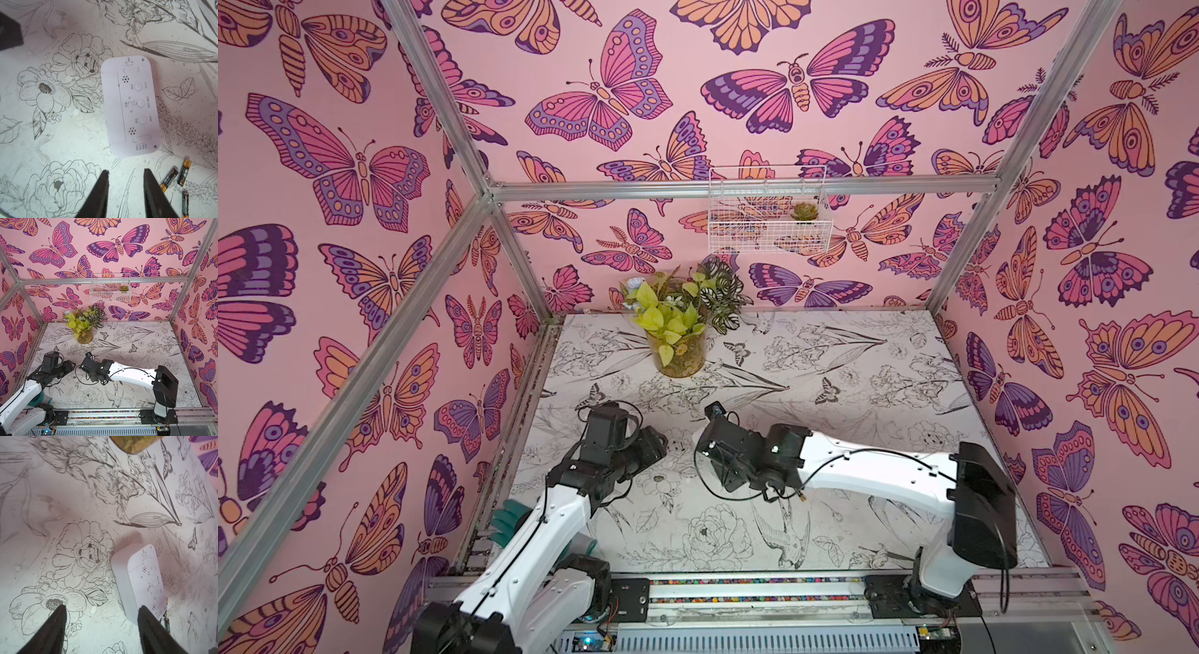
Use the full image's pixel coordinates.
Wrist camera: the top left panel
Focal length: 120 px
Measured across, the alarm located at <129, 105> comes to 7.5 cm.
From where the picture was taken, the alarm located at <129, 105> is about 17.6 cm away.
